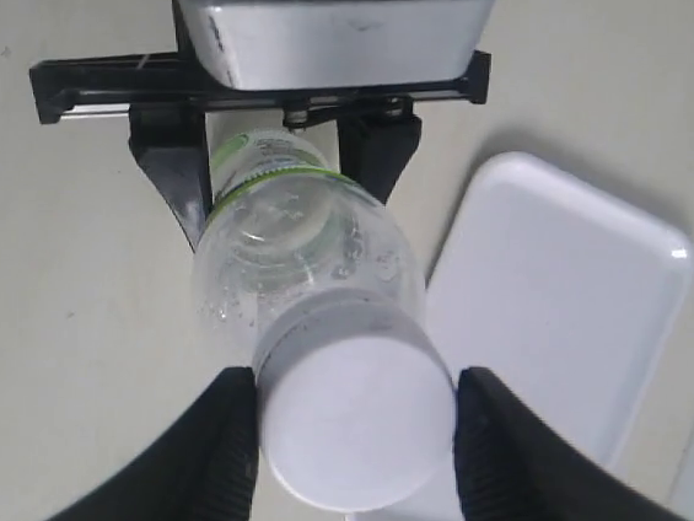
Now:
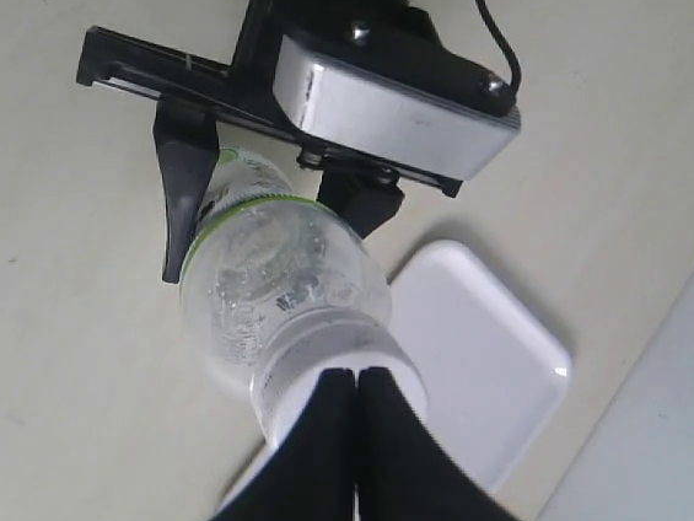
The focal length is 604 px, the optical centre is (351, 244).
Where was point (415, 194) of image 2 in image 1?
[448, 115]
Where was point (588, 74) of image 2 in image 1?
out of view
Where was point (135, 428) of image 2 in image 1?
hidden
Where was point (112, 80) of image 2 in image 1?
[76, 109]
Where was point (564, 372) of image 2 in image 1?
[684, 254]
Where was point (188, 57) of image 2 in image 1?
[146, 57]
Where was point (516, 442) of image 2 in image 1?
[651, 342]
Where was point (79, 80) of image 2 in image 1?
[43, 121]
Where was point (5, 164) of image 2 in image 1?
[33, 224]
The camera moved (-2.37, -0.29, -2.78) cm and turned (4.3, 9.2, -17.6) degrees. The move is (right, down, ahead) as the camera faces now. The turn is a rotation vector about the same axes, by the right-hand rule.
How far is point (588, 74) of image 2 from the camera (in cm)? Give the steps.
Same point in image 1: out of view, so can't triangulate
Depth by eye ≈ 43.9 cm
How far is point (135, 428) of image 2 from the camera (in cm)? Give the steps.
Same point in image 1: hidden, so can't triangulate
Depth by eye ≈ 35.9 cm
